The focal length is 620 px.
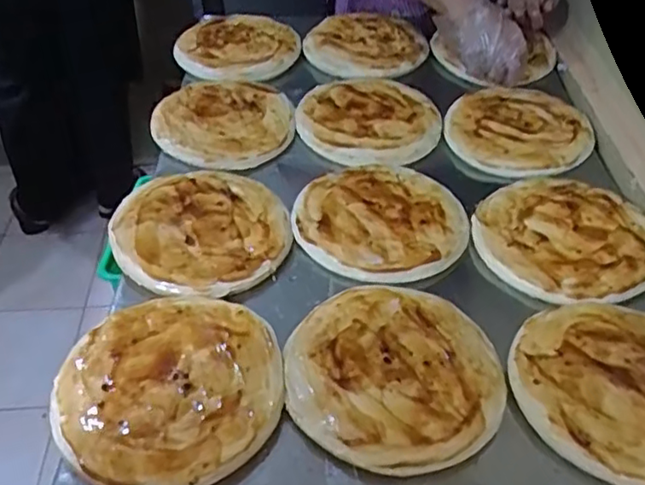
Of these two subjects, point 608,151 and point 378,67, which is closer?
point 608,151

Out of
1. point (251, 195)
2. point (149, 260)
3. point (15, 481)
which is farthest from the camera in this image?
point (15, 481)

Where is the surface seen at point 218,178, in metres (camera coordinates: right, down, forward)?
(-0.131, -0.080, 0.784)

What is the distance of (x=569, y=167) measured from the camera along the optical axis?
81.1cm

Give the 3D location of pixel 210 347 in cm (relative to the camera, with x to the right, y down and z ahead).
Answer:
(-10.7, 10.0, 59.2)

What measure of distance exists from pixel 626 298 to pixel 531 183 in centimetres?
19.5

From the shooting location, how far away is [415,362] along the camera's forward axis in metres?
0.583

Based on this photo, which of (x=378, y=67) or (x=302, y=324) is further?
(x=378, y=67)

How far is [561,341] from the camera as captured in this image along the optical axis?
59.7 centimetres

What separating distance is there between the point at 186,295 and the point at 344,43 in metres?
0.549

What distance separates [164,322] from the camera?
616 millimetres

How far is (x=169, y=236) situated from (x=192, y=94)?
0.278m

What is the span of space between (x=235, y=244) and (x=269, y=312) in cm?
9.0

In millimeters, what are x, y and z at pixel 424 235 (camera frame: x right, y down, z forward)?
(117, -8, 712)

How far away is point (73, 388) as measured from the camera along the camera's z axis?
551 mm

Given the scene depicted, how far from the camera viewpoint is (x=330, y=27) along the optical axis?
1.020 meters

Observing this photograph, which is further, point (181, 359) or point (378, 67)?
point (378, 67)

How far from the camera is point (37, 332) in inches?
65.51

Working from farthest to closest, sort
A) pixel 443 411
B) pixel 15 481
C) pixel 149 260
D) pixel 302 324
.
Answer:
1. pixel 15 481
2. pixel 149 260
3. pixel 302 324
4. pixel 443 411

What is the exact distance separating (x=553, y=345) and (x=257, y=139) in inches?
18.27

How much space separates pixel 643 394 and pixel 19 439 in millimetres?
1325

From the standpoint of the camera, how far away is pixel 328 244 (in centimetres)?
69.6

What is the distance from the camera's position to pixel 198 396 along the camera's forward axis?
1.807 ft
